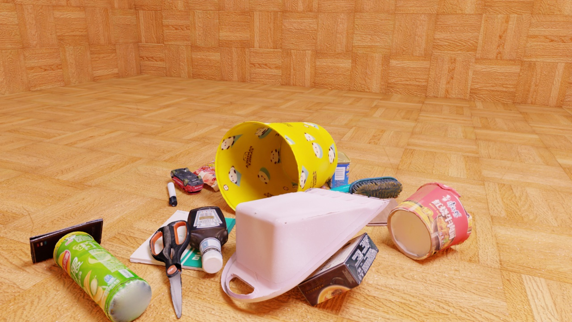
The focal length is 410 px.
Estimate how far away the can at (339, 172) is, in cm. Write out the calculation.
Edges: (341, 151), (332, 188)
True size ≈ 10.5 cm
Apparent size = sqrt((341 - 332)^2 + (188 - 151)^2) = 38 px
Distance = focal length * true size / apparent size = 410 * 10.5 / 38 = 113.3 cm
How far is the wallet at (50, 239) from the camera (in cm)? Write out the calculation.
Edges: (30, 250), (102, 231)
True size ≈ 13.8 cm
Apparent size = sqrt((102 - 30)^2 + (250 - 231)^2) = 74 px
Distance = focal length * true size / apparent size = 410 * 13.8 / 74 = 76.5 cm
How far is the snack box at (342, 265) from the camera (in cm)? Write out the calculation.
Edges: (308, 302), (375, 245)
True size ≈ 14.8 cm
Apparent size = sqrt((375 - 308)^2 + (302 - 245)^2) = 88 px
Distance = focal length * true size / apparent size = 410 * 14.8 / 88 = 69.0 cm
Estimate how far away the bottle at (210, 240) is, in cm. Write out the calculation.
Edges: (205, 206), (212, 273)
True size ≈ 13.2 cm
Apparent size = sqrt((212 - 205)^2 + (273 - 206)^2) = 67 px
Distance = focal length * true size / apparent size = 410 * 13.2 / 67 = 80.8 cm
